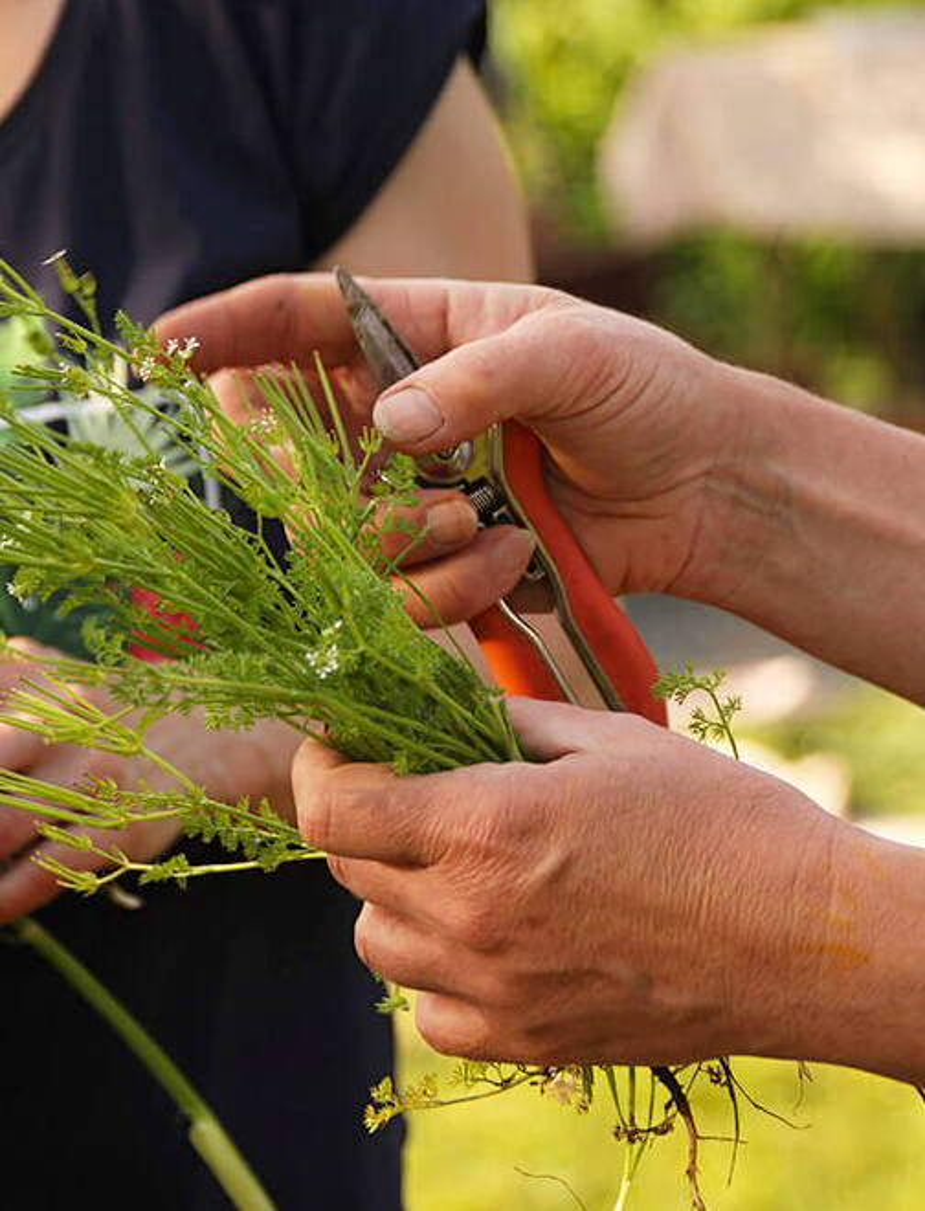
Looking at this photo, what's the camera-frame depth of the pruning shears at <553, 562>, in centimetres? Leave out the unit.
70.1
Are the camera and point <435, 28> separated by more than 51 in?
nope
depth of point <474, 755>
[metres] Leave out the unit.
0.610
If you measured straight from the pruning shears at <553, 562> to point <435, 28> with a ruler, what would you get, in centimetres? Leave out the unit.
20.8
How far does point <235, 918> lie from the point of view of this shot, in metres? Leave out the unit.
0.783
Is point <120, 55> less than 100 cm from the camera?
yep
